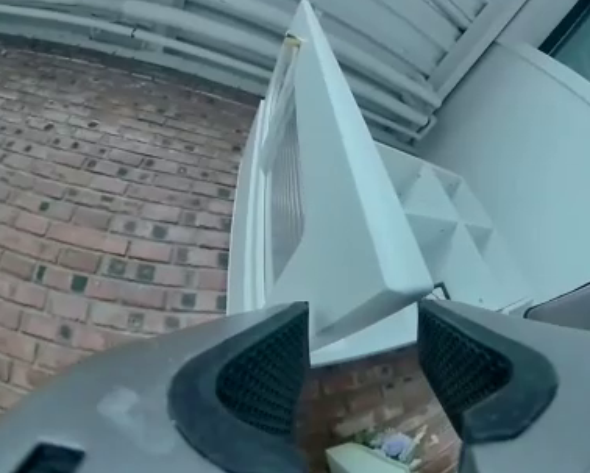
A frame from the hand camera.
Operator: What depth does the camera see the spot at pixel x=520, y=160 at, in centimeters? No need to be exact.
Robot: Somewhere near 83 cm.
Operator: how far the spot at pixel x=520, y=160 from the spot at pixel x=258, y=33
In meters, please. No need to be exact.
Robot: Looks like 1.58 m.
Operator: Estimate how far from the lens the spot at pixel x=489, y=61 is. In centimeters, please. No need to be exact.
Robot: Depth: 94 cm.
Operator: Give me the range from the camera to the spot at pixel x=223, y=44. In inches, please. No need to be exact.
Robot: About 38 in from the camera.
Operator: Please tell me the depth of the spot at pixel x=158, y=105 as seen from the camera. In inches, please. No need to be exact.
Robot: Around 34 in.
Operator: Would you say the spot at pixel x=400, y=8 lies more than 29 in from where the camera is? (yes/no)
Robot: yes
